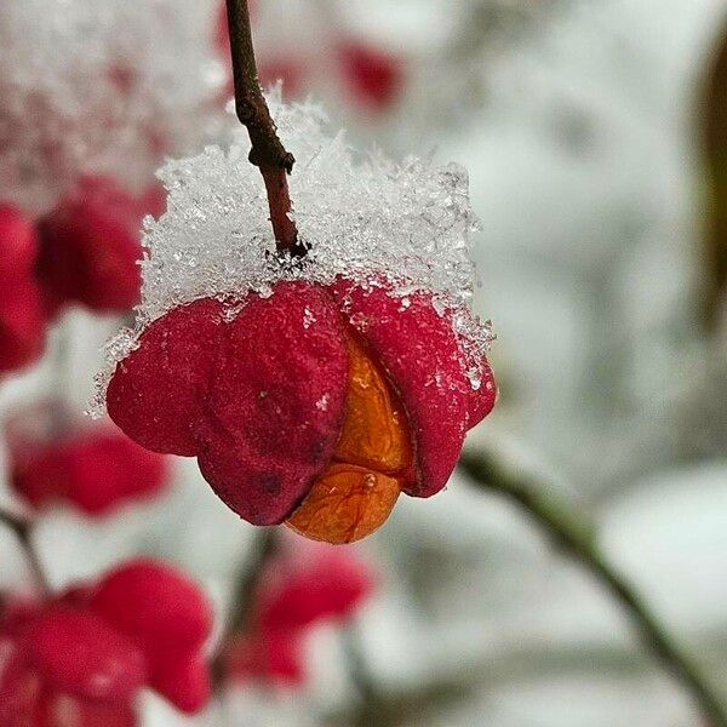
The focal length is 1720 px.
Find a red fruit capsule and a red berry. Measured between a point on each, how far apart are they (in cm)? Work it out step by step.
Red fruit capsule: at (307, 401), depth ≈ 6.2 cm
Red berry: at (79, 463), depth ≈ 10.9 cm
Offset across the image ≈ 1.7 cm
Depth offset = 10.9 − 6.2 = 4.7 cm
Straight-line distance = √(offset across the image² + depth offset²) = √(1.7² + 4.7²) = 5.0 cm
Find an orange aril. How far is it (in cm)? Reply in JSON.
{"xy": [359, 459], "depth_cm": 6.4}
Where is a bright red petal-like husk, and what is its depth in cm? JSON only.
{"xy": [275, 401], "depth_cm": 6.2}
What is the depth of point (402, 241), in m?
0.07
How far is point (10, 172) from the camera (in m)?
0.09
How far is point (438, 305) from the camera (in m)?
0.07
